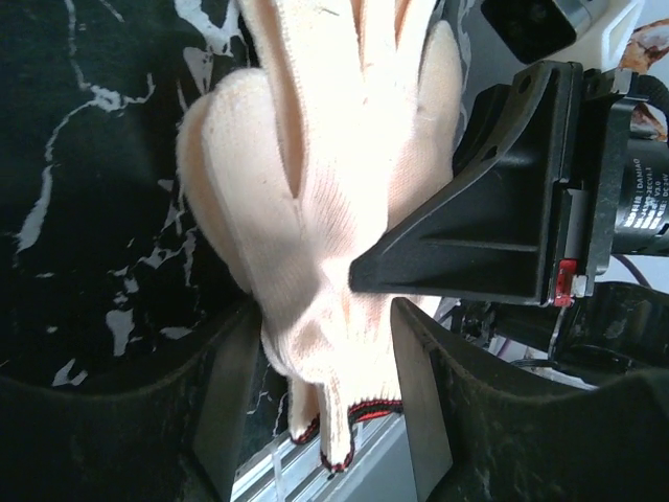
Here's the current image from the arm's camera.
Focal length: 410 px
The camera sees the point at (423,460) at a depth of 4.0 in.
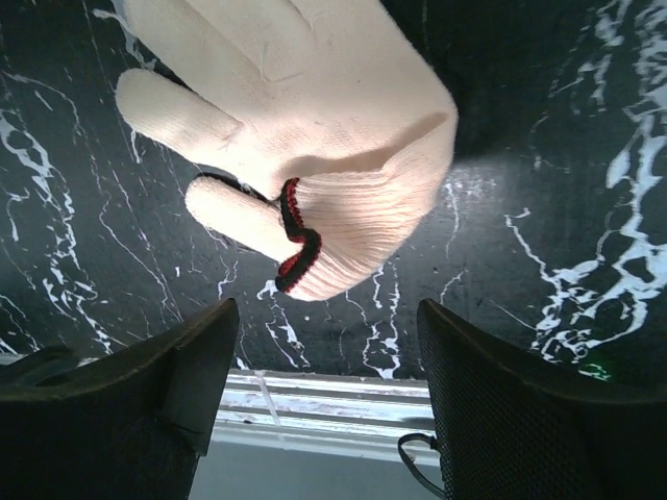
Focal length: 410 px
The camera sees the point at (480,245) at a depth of 7.9 in.
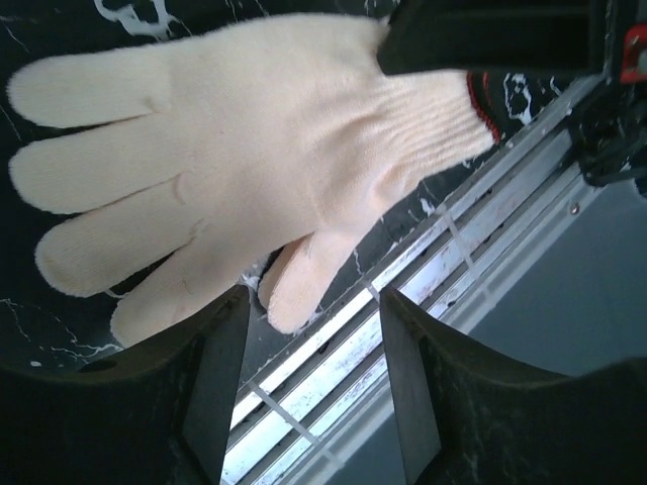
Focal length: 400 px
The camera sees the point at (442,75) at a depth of 6.9 in.
